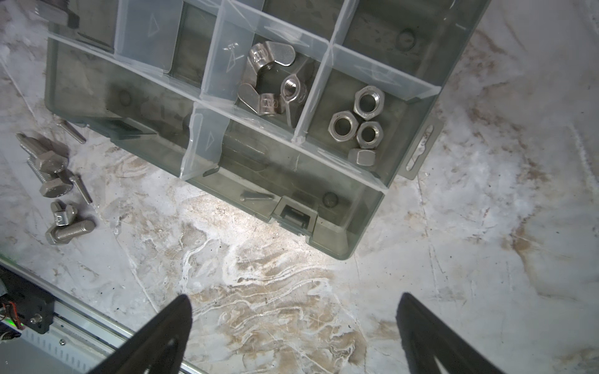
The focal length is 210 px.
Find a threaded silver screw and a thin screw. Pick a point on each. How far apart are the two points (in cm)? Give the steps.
Threaded silver screw: at (82, 227), depth: about 26.1 cm
Thin screw: at (73, 178), depth: about 25.6 cm
Gap in the image plane: about 5.8 cm
Depth gap = 26.1 - 25.6 = 0.5 cm
Straight-line distance = sqrt(gap in the image plane^2 + depth gap^2) = sqrt(5.8^2 + 0.5^2) = 5.8 cm
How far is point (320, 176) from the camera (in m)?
0.21
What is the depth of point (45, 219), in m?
0.29
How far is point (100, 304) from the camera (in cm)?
30.4
